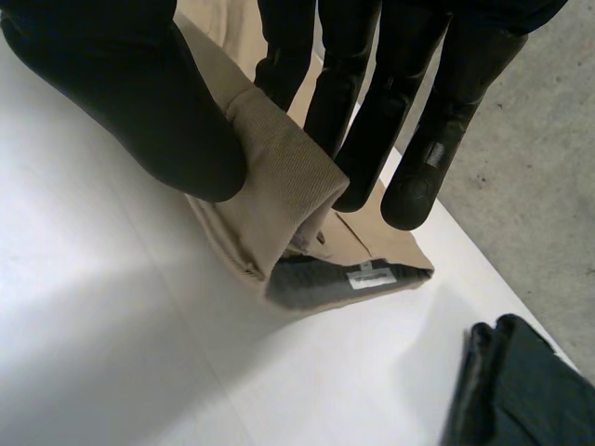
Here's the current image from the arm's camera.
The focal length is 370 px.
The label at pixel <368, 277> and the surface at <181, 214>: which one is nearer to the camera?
surface at <181, 214>

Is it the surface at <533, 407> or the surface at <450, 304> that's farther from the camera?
surface at <450, 304>

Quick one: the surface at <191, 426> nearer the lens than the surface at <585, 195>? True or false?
true

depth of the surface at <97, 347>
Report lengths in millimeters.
178

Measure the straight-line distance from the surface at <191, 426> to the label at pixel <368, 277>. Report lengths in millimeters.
216

